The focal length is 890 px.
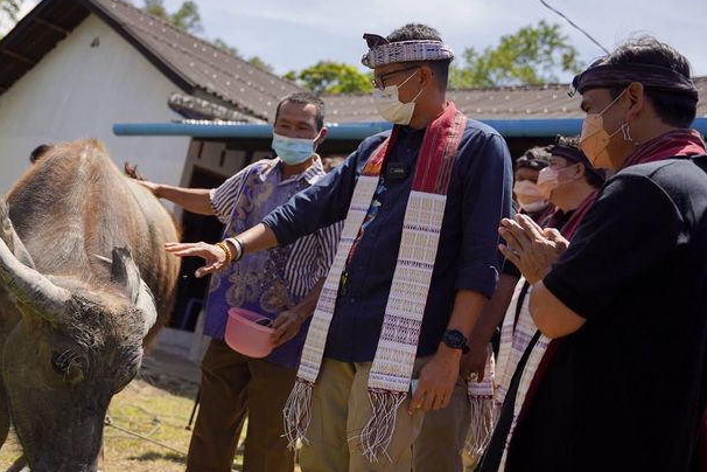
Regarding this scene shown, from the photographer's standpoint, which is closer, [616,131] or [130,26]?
[616,131]

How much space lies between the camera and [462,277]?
3.36 m

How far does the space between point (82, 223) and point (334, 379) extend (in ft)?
6.72

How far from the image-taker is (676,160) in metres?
2.42

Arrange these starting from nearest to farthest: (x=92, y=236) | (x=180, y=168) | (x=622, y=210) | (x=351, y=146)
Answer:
(x=622, y=210) → (x=92, y=236) → (x=351, y=146) → (x=180, y=168)

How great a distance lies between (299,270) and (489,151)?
62.2 inches

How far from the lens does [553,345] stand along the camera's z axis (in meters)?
2.54

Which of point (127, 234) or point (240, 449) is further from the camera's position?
point (240, 449)

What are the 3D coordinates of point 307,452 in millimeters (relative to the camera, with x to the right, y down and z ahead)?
(-187, 877, 3596)

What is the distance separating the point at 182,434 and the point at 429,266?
511 cm

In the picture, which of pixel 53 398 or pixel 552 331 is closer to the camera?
pixel 552 331

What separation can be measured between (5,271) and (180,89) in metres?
12.0

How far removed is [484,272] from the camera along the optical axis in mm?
3343

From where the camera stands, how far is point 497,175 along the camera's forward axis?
3496 mm

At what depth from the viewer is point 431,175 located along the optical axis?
3515 mm

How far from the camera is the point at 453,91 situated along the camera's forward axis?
15913mm

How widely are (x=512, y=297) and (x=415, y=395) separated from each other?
1.34 metres

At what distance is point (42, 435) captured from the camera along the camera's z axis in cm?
397

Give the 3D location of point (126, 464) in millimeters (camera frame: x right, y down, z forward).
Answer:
(-1605, 1613, 6286)

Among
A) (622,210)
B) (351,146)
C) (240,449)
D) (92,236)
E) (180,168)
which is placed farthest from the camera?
(180,168)

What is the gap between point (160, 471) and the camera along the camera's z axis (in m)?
6.27

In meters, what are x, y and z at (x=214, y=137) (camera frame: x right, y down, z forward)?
(-2.13, -1.51, 13.63)

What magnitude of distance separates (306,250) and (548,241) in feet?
7.24
